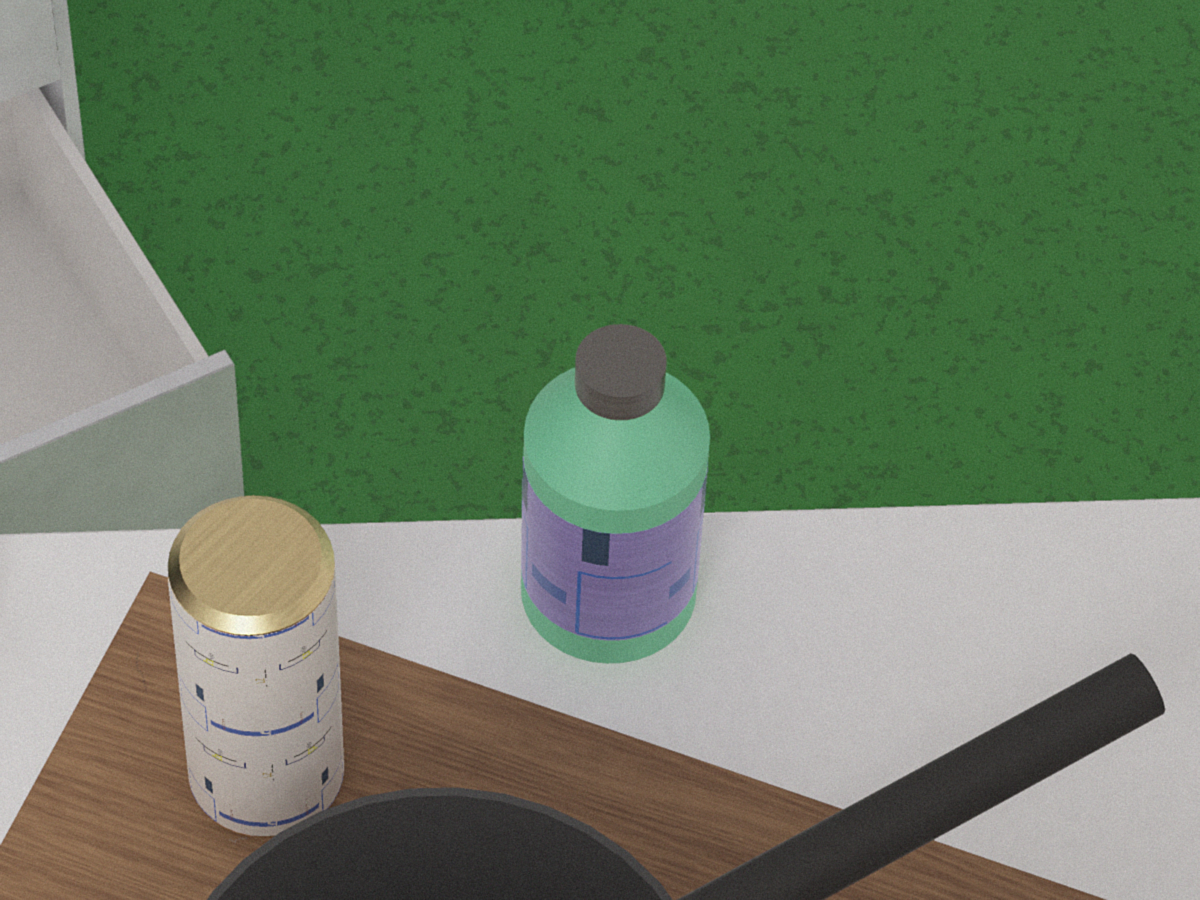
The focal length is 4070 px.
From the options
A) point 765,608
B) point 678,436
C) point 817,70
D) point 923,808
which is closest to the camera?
point 923,808

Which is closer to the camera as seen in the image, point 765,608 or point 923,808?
point 923,808

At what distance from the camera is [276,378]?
248.2cm

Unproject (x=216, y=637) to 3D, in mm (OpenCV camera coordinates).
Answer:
(-121, 59, 1280)

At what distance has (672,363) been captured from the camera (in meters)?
2.498

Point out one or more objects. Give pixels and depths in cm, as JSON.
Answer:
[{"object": "can", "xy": [258, 663], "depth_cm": 128.9}]

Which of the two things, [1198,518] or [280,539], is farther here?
[1198,518]

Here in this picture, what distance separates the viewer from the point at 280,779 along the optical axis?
1.348 meters

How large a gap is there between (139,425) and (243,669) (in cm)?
100.5

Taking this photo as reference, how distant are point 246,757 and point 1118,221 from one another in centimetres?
133.8

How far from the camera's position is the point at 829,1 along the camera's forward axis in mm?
2675

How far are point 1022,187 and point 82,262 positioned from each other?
0.596m

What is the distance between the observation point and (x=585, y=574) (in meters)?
1.384

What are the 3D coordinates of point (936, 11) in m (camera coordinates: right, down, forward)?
(0.221, -0.288, 2.672)

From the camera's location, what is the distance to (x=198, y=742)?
4.409 feet

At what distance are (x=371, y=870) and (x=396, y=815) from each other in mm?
32

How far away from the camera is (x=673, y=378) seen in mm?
1375

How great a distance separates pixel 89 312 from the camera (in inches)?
98.14
